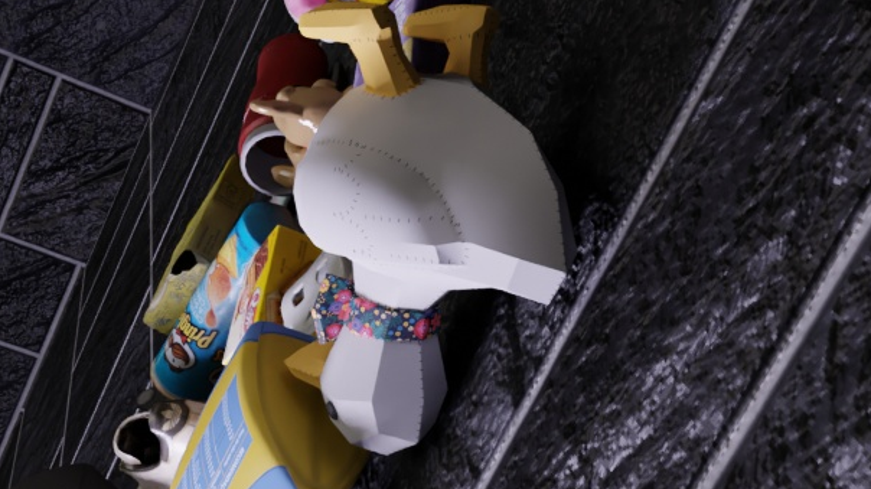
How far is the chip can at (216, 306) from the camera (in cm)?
126.8
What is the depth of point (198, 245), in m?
1.344
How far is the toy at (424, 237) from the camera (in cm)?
75.7
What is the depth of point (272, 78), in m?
1.302
